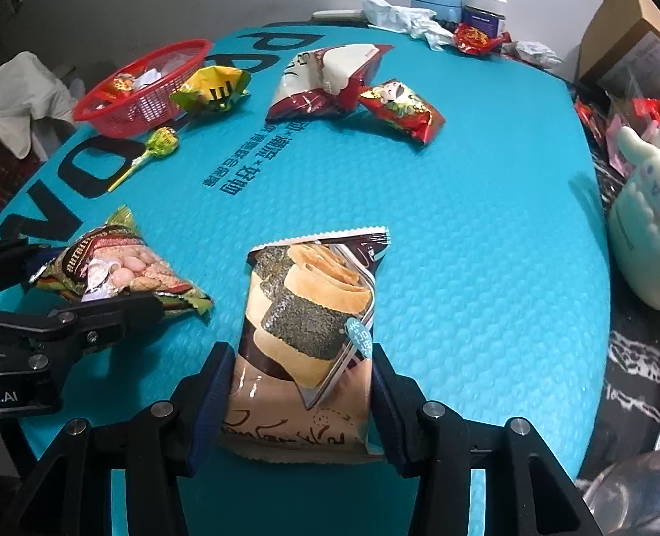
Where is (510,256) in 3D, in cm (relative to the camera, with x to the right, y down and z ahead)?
(10.1, -0.7, 14.9)

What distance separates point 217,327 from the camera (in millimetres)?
142

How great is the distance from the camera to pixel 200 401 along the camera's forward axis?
77 mm

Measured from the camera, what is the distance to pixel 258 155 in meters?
0.212

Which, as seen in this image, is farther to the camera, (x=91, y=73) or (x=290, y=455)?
(x=91, y=73)

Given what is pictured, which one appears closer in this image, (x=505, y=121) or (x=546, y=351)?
(x=546, y=351)

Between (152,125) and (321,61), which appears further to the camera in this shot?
(152,125)

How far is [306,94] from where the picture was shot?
0.715 ft

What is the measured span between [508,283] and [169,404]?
0.518 ft

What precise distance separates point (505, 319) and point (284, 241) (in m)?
0.114

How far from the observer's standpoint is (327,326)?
113mm

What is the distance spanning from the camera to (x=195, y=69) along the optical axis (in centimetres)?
23.3

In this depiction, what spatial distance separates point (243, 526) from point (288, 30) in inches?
23.72

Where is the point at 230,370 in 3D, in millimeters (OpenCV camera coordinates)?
(-36, 38, 104)

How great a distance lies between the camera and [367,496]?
0.319ft

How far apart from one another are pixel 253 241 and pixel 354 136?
0.114 metres

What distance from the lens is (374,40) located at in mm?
342

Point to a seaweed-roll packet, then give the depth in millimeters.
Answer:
(310,328), 113 millimeters
